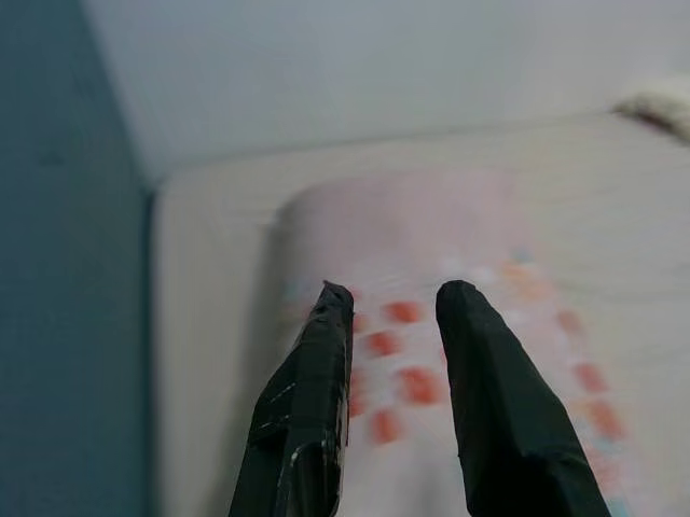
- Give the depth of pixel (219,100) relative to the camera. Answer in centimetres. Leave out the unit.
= 87.1
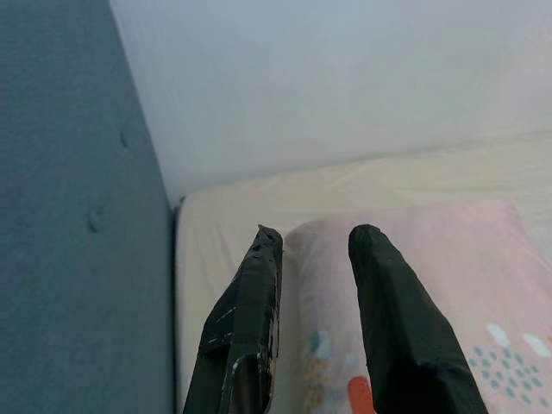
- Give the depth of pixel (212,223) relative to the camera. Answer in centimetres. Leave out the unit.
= 75.4
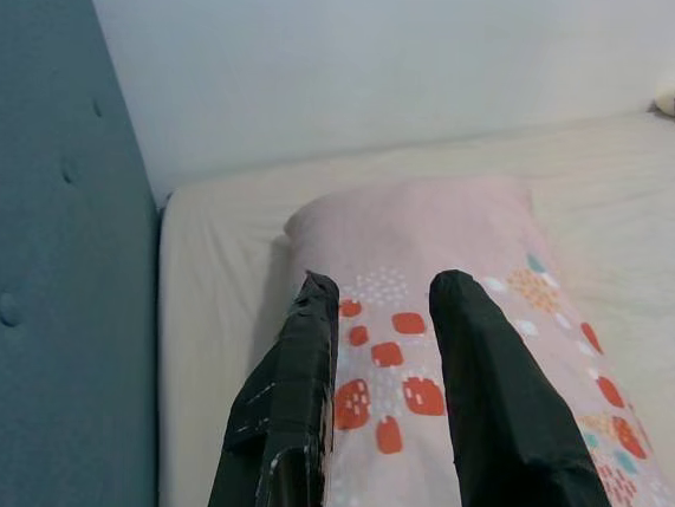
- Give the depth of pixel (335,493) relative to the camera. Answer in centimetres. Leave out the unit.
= 34.8
